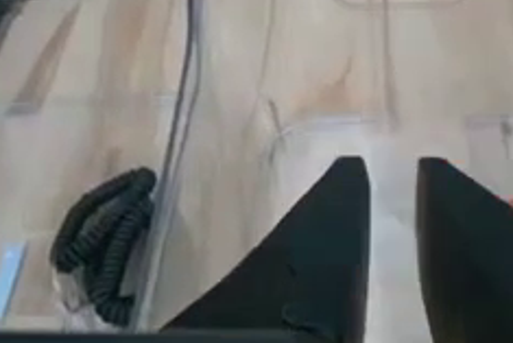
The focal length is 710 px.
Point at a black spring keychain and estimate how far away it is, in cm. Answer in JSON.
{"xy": [103, 226], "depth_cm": 31.8}
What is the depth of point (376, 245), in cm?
31.8
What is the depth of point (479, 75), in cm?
38.3
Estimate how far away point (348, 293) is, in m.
0.066
